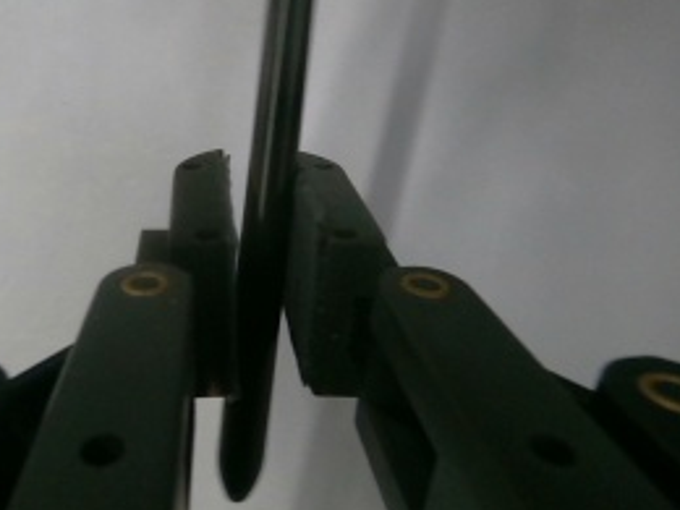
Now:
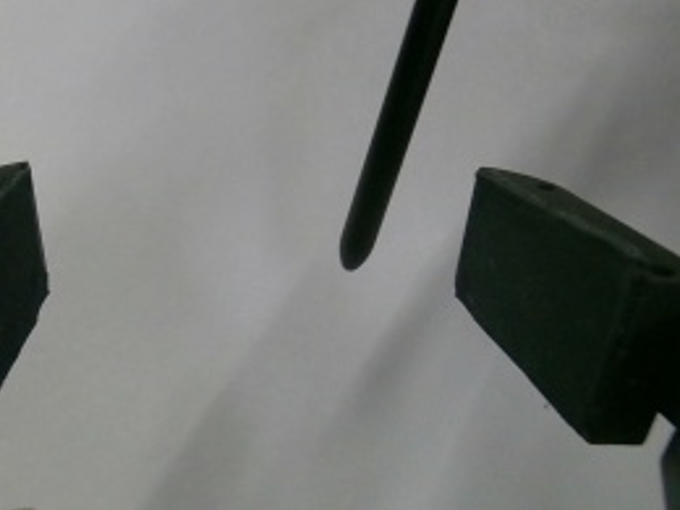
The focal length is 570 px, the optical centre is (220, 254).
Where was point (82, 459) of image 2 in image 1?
hidden
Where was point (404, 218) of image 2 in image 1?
[343, 55]
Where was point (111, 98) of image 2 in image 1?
out of view
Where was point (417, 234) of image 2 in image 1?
[364, 68]
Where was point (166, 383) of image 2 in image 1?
hidden
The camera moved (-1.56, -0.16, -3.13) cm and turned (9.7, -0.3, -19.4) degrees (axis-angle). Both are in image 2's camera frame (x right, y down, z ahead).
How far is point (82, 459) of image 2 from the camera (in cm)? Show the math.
Match in image 1: hidden, so can't triangulate
Estimated depth ≈ 15.7 cm
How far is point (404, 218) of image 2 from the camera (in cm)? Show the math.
Match in image 1: (343, 55)
Lens distortion: small
Corrected for the turn = (343, 55) rotated by (-9.7, 0.3, 19.4) degrees = (383, 206)
Parallax in x = 383 - 404 = -21 px
Pixels from centre = 383 - 220 = 163 px
Depth = (focal length * move right - pixels from centre * move ahead) / parallax = (570 * (-1.56) - 163 * (-3.13)) / (-21) = (-889.2 - (-510.19)) / (-21) = -379.01 / (-21) = 18.0 cm
